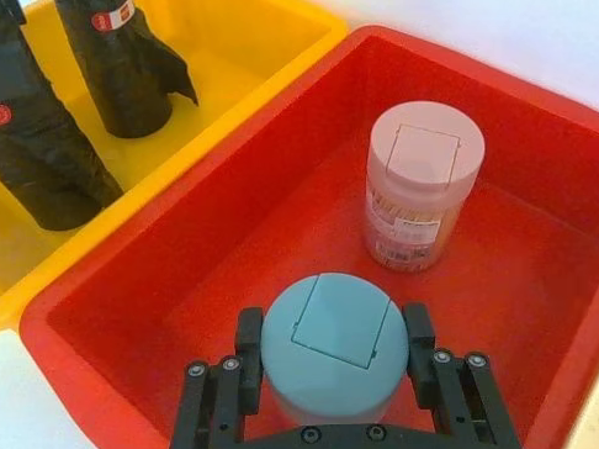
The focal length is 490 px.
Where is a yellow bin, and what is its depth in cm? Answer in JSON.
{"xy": [239, 32], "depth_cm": 33.7}
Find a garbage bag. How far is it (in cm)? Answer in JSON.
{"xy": [104, 45], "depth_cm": 26.4}
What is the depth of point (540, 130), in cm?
24.8
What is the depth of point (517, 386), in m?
0.229
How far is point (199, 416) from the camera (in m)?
0.123
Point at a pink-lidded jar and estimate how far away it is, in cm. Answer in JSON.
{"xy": [423, 185], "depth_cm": 19.9}
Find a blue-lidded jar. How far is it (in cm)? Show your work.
Pixel: (333, 334)
Edge pixels: (260, 347), (407, 347)
Apparent size = 407 − 260 = 147 px
Physical size ≈ 4.5 cm
Depth = focal length × physical size ÷ apparent size = 490 × 4.5 ÷ 147 = 15.0 cm
